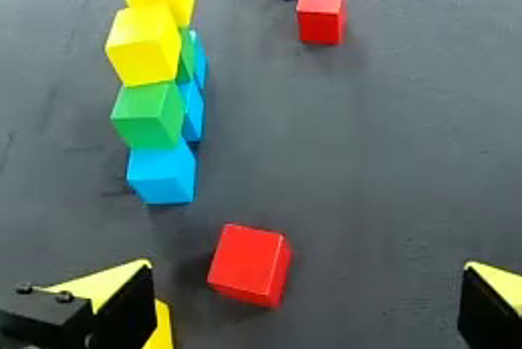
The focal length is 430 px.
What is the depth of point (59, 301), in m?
0.068
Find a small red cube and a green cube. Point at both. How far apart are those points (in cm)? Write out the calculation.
Small red cube: at (252, 257), depth ≈ 18.9 cm
Green cube: at (150, 109), depth ≈ 20.8 cm
Gap in the image plane ≈ 8.8 cm
Depth gap = 20.8 − 18.9 = 1.9 cm
Distance = √(gap in the image plane² + depth gap²) = √(8.8² + 1.9²) = 9.0 cm
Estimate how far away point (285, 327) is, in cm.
19.2
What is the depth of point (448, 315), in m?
0.187
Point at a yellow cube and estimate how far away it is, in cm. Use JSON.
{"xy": [146, 39], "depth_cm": 19.7}
